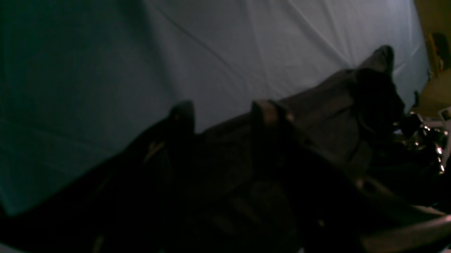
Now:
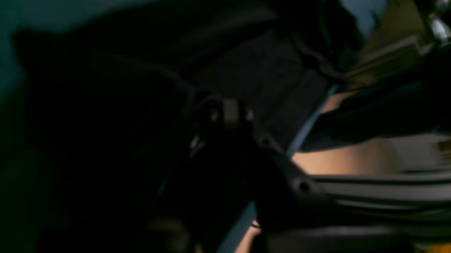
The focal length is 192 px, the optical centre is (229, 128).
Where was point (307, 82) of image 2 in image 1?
[360, 150]
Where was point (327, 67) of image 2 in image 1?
[374, 140]
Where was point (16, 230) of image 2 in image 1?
[231, 212]
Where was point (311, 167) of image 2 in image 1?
hidden
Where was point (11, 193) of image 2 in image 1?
[232, 192]
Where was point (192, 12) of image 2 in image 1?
[312, 99]
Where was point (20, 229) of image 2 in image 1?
[232, 212]
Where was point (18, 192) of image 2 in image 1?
[235, 192]
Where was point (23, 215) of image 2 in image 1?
[234, 205]
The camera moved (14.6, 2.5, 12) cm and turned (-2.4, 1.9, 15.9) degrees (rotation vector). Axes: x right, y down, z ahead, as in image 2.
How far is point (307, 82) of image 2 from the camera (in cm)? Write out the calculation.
Same point in image 1: (360, 150)
Lens distortion: small
Without the rotation = (360, 150) rotated by (2.4, -1.9, -15.9) degrees = (351, 107)
Parallax in x = 351 - 307 = 44 px
Pixels from centre = 351 - 229 = 122 px
Depth = (focal length * move right - pixels from centre * move ahead) / parallax = (192 * 14.6 - 122 * 12) / 44 = (2803.2 - 1464) / 44 = 1339.2 / 44 = 30.4 cm
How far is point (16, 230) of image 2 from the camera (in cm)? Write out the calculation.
Same point in image 1: (231, 212)
Lens distortion: too large to triangulate
Depth by eye ≈ 10.9 cm
